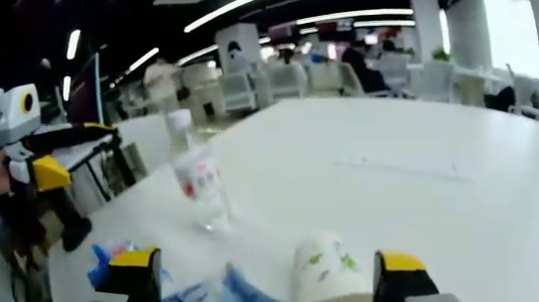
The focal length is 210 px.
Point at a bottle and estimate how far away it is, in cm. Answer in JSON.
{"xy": [193, 160], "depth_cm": 25.1}
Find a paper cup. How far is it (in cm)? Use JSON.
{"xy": [332, 295], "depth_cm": 11.6}
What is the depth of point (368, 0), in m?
3.719
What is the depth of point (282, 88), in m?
2.758
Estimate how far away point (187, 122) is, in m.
0.247
